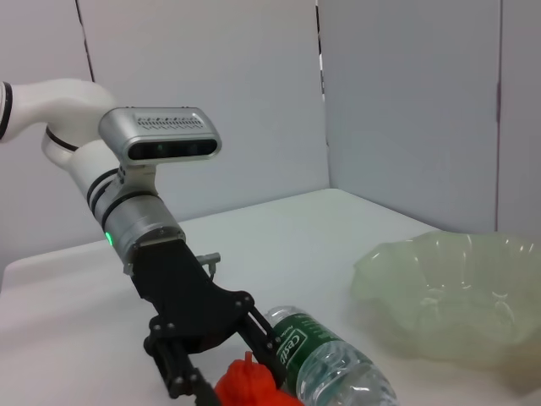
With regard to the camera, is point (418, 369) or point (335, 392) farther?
point (418, 369)

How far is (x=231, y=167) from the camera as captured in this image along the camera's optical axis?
93.9cm

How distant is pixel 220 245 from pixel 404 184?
0.309m

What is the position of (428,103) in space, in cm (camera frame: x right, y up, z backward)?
(21.6, 14.2, -72.9)

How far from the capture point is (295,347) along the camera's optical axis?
40.7cm

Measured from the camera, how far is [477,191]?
687 mm

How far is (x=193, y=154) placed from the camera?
0.407 m

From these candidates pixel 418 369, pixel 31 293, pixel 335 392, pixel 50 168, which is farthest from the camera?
pixel 50 168

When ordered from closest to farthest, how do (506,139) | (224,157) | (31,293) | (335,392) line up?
(335,392)
(506,139)
(31,293)
(224,157)

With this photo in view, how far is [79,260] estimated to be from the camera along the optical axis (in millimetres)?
790

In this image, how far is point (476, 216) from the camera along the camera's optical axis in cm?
69.9

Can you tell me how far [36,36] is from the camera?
760 mm

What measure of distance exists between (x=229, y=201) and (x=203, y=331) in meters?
0.603

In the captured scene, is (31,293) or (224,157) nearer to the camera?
(31,293)

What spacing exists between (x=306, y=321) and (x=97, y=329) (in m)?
0.279

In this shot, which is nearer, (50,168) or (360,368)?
(360,368)

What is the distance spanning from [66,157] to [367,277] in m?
0.334

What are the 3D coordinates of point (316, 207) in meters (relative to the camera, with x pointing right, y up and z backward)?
(0.073, -0.007, -0.919)

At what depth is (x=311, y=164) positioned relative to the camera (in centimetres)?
100.2

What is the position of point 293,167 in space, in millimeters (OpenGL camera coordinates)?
(34, 70, -988)

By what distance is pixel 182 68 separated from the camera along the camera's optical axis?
2.808ft

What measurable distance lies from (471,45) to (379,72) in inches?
7.48

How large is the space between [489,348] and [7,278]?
2.168 feet
